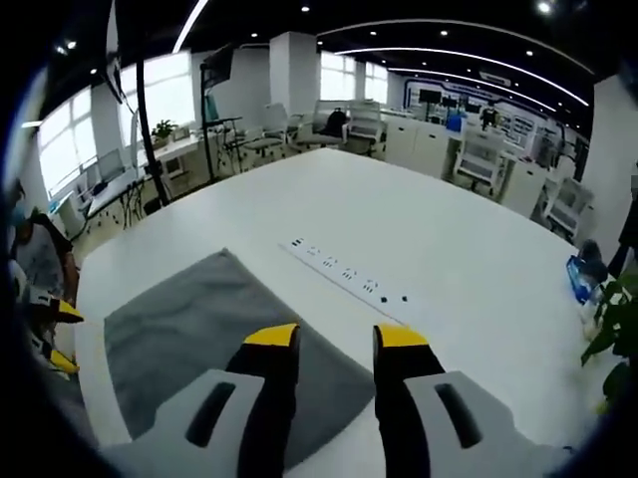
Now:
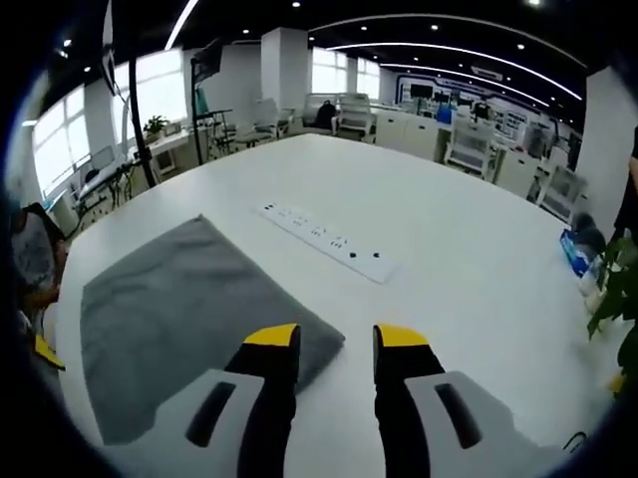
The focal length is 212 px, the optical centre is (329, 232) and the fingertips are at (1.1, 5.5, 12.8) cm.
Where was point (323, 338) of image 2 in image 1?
[346, 382]
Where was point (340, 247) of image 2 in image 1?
[371, 291]
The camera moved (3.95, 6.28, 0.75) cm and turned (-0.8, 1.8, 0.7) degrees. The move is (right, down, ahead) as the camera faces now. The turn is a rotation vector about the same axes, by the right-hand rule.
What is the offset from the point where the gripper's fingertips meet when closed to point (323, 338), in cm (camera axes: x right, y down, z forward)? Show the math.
Match in image 1: (346, 382)
Lens distortion: too large to triangulate
Depth by eye ≈ 19.5 cm
Right of the camera ≈ -0.7 cm
Down from the camera ≈ 10.7 cm
From the fingertips = (right, down, depth) − fingertips = (-0.7, 10.7, 19.5) − (1.1, 5.5, 12.8) = (-1.8, 5.2, 6.7) cm
Would the fingertips close on that exact spot? no
